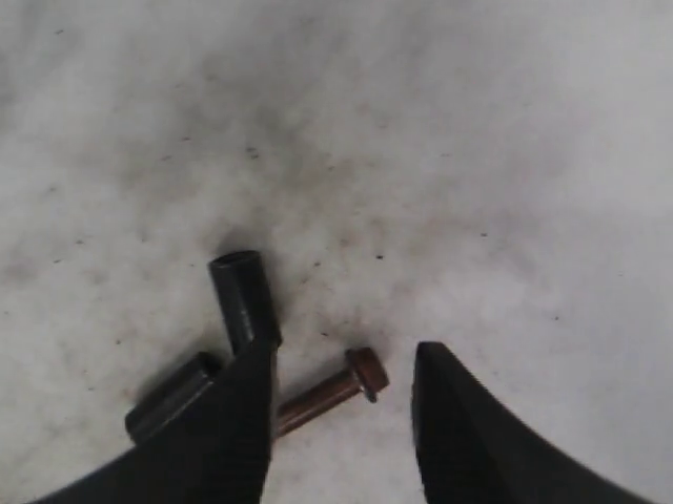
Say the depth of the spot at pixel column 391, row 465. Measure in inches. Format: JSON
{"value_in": 8}

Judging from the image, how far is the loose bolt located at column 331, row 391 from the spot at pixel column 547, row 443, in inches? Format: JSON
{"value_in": 5}

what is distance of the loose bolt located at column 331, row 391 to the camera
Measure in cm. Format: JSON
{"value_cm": 19}

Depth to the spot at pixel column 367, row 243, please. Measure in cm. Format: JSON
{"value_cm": 19}

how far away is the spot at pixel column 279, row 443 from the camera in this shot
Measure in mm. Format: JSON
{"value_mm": 199}

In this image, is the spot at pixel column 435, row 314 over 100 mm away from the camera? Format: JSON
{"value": true}

